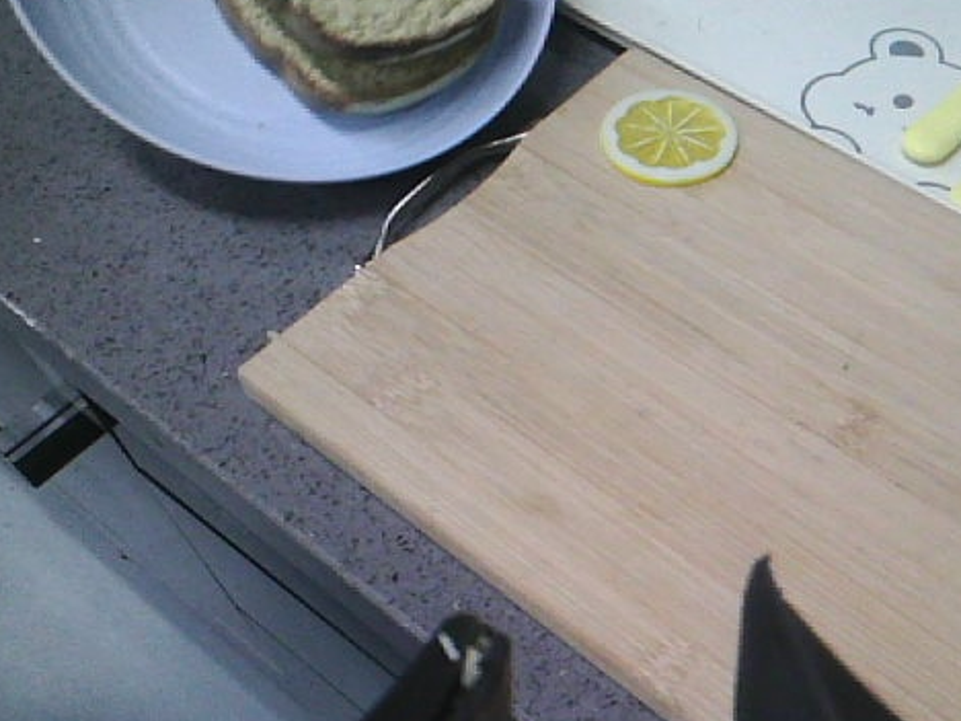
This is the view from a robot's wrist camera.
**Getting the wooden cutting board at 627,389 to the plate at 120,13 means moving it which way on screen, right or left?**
left

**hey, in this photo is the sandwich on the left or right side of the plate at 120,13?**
right

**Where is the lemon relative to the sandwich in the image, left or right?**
right

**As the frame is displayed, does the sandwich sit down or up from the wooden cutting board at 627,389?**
up

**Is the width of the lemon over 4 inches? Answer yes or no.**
no

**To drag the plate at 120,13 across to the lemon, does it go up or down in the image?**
down

